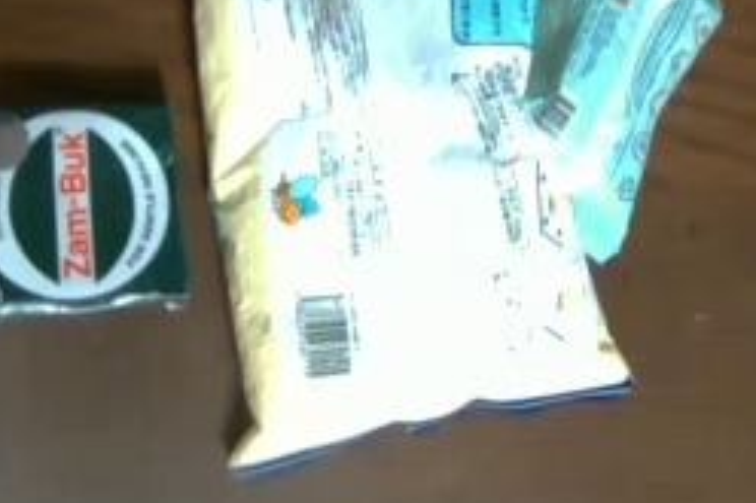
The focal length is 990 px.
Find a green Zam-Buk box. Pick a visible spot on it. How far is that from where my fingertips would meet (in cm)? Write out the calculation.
Where the fingertips would meet: at (401, 471), depth ≈ 9.5 cm
Green Zam-Buk box: at (74, 166), depth ≈ 29.4 cm
Forward = object depth − fingertip depth = 29.4 − 9.5 = 19.9 cm
Right of the fingertips ≈ -9.9 cm
Down from the fingertips ≈ -2.0 cm
Straight-line distance = √(forward² + right² + down²) = √(19.9² + (-9.9)² + (-2.0)²) = 22.3 cm
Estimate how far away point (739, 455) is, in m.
0.39
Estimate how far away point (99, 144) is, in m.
0.30
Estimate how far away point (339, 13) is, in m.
0.30
